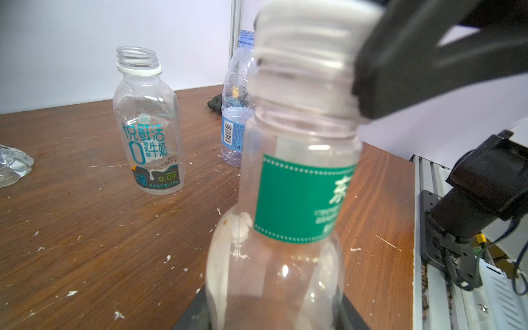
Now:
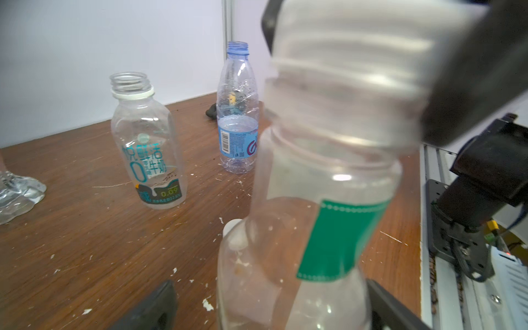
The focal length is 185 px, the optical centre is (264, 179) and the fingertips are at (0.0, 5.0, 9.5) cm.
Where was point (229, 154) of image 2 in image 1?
[231, 146]
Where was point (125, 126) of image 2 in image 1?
[128, 102]
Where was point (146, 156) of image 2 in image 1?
[147, 137]
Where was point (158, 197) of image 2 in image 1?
[155, 182]
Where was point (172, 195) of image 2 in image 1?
[170, 181]
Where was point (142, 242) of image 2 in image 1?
[135, 226]
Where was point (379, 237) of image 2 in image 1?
[375, 241]
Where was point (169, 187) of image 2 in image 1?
[168, 172]
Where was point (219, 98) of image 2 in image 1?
[225, 87]
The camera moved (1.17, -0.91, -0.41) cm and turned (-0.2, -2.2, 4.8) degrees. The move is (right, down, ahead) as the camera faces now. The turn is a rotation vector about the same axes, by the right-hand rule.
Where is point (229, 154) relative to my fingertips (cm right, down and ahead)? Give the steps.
Match in image 1: (231, 146)
Lens distortion: small
Corrected for the turn = (231, 146) rotated by (0.2, 2.2, -4.8) degrees = (236, 148)
Parallax in x = 236 − 229 = 7 px, too small to triangulate
Depth by eye ≈ 32.9 cm
Right of the camera ≈ -6.1 cm
Down from the camera ≈ -4.1 cm
Offset = (right, down, depth) − fingertips = (-6.1, -4.1, 32.9) − (0.0, 5.0, 9.5) = (-6.1, -9.1, 23.4) cm
Between the fingers? no
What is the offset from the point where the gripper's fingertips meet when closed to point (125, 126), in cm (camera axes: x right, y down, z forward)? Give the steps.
Match in image 1: (128, 102)
Lens distortion: small, but non-square pixels can throw off triangulation
Depth by eye ≈ 20.5 cm
Right of the camera ≈ -15.4 cm
Down from the camera ≈ -5.6 cm
Offset = (right, down, depth) − fingertips = (-15.4, -5.6, 20.5) − (0.0, 5.0, 9.5) = (-15.4, -10.6, 11.0) cm
Between the fingers? no
